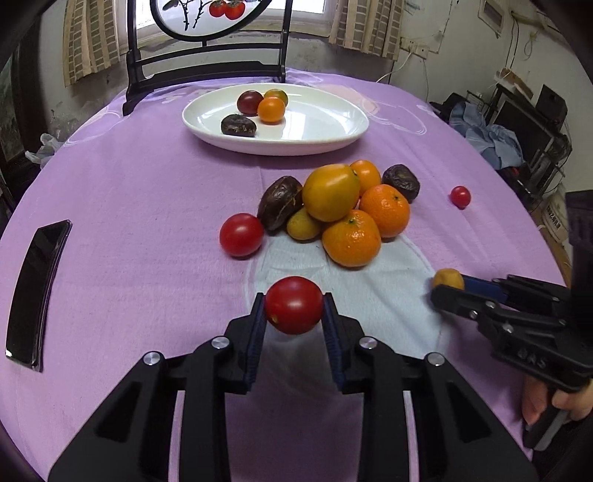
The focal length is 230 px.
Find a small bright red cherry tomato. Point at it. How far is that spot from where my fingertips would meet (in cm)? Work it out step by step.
Where the fingertips would meet: at (292, 303), depth ≈ 13.1 cm
Small bright red cherry tomato: at (241, 231), depth ≈ 14.8 cm
Forward = object depth − fingertip depth = 14.8 − 13.1 = 1.7 cm
Right of the fingertips ≈ -3.4 cm
Down from the fingertips ≈ -4.3 cm
Straight-line distance = √(forward² + right² + down²) = √(1.7² + (-3.4)² + (-4.3)²) = 5.7 cm
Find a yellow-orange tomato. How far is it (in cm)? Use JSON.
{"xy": [270, 109], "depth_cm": 26.2}
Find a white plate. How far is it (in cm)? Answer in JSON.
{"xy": [320, 121], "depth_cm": 30.3}
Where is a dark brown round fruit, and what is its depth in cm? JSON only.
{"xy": [248, 102], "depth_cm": 27.4}
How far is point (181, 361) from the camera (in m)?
0.07
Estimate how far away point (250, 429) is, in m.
0.10
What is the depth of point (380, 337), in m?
0.14
